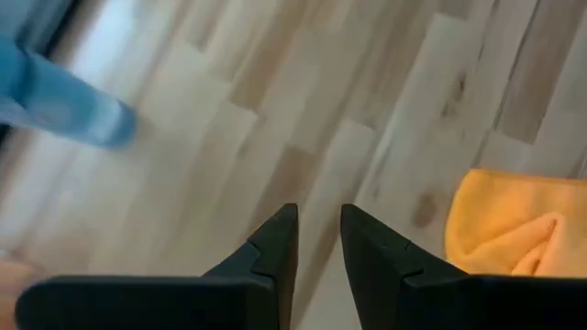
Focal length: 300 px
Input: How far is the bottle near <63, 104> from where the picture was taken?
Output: The bottle near <63, 104> sits 24.7 cm from the camera.
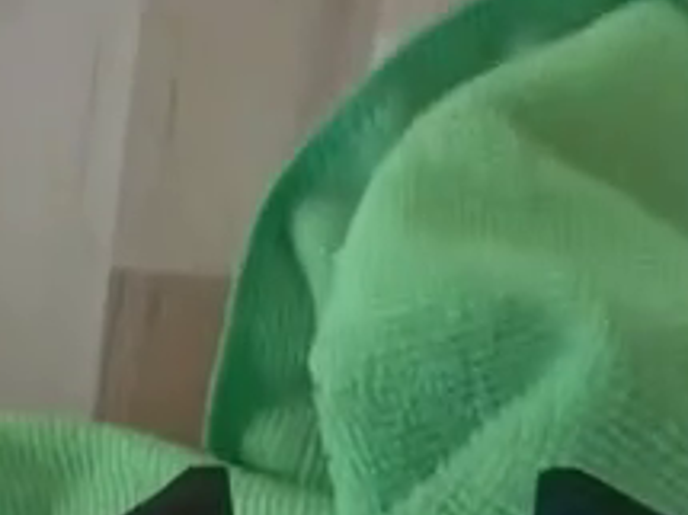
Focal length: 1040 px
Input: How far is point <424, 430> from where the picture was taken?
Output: Point <424, 430> sits 12.9 cm from the camera.
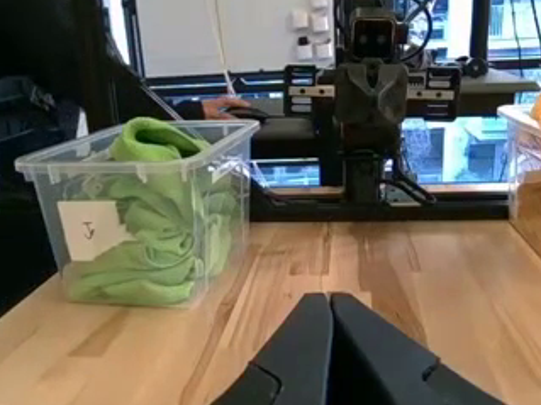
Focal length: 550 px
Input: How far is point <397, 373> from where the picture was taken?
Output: Point <397, 373> sits 7.1 cm from the camera.
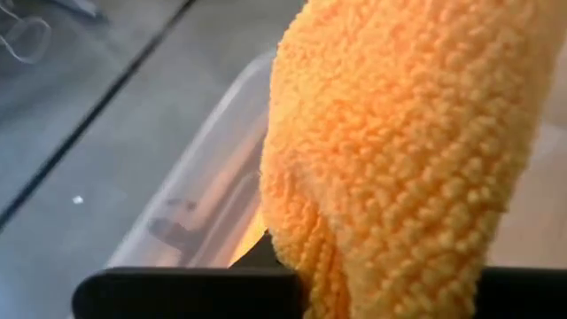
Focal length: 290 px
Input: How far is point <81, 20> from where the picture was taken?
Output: Point <81, 20> sits 183.1 cm from the camera.
